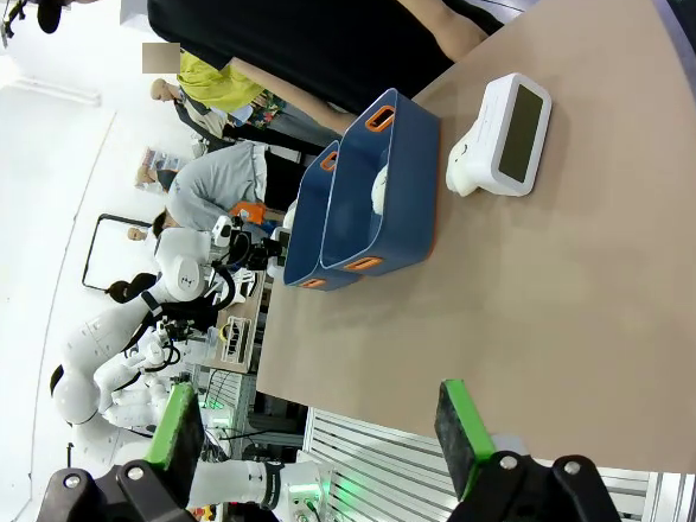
Please compare pixel (17,362) and pixel (551,210) and say which is nearer to the camera.
=> pixel (551,210)
Estimate how far from the lens pixel (544,50) is. A rough figure will do.
=> roughly 0.5 meters
Check whether the distance from the camera to pixel (128,186) is below 3.8 meters. (yes/no)
=> no
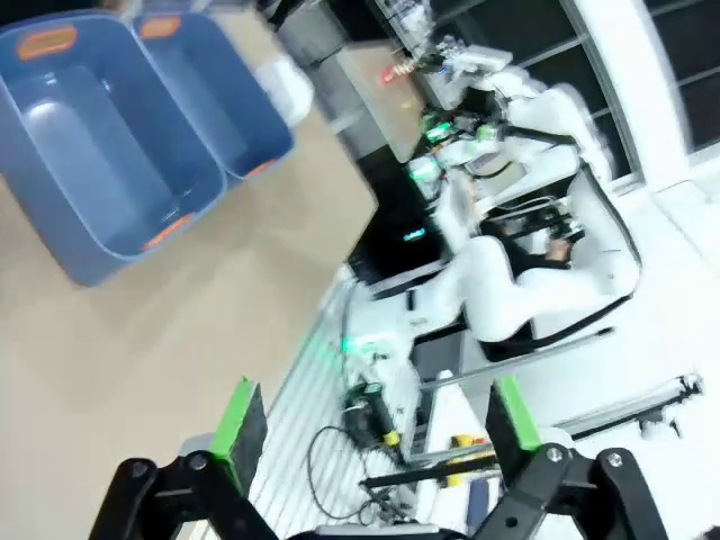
Please compare pixel (239,149) and pixel (648,153) and say which is nearer to the camera.
=> pixel (239,149)
Estimate how far from the lens pixel (320,37) is. A rough figure will do.
=> roughly 3.2 meters
Check whether the distance from the camera to pixel (641,34) is below 5 meters. (yes/no)
=> yes
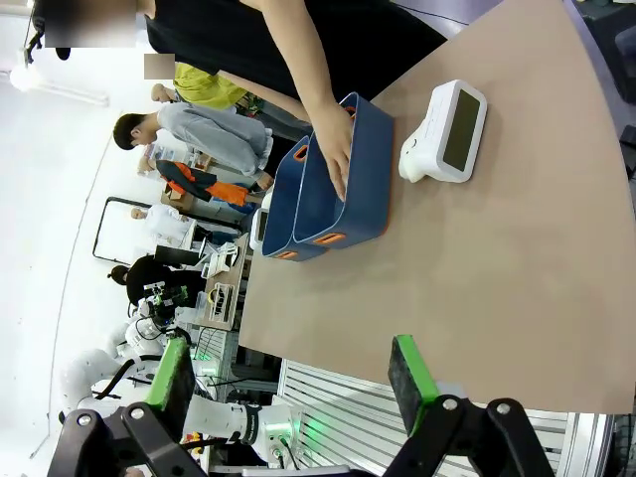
Please compare pixel (483,218) and pixel (332,344) and say which is nearer to the camera.
=> pixel (483,218)
Estimate how far from the lens pixel (500,413) is. A rough figure will do.
=> roughly 0.1 meters
Check whether the distance from the camera to pixel (97,289) is below 10 meters. (yes/no)
=> yes
